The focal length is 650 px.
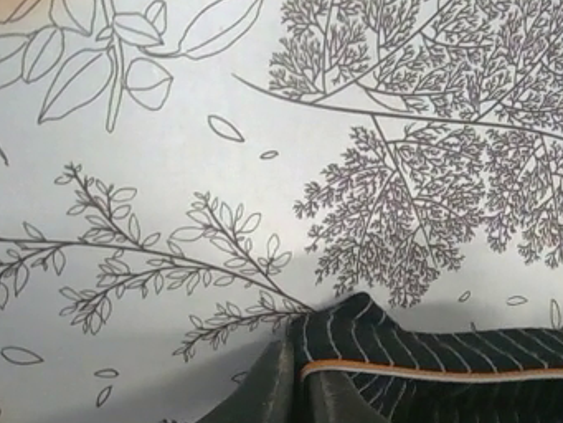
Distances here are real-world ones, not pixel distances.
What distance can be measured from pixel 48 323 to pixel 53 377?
0.040ft

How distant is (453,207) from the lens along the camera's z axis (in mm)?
164

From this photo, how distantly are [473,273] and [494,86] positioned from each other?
4.9 cm

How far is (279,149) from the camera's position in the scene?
5.62 inches

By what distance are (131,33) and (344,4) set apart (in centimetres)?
4.5

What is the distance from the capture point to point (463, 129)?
0.160 m

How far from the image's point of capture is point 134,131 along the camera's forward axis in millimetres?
130

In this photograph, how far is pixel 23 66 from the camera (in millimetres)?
120

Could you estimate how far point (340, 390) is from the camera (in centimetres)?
11.4

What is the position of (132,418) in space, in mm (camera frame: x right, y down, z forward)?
(-34, 47, 144)

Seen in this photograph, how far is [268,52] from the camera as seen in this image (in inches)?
5.40

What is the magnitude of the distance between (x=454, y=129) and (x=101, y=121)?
83 millimetres

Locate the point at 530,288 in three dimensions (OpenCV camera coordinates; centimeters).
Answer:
(7.2, 2.2, 18.2)

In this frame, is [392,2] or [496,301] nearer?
[392,2]

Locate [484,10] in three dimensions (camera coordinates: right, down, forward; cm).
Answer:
(4.8, -4.7, 15.5)

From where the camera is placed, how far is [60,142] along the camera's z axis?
125mm

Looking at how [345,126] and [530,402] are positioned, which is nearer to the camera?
[345,126]

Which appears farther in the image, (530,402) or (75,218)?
(530,402)

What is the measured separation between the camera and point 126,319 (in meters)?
0.138

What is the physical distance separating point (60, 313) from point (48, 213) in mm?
21

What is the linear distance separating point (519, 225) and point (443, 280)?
0.088ft
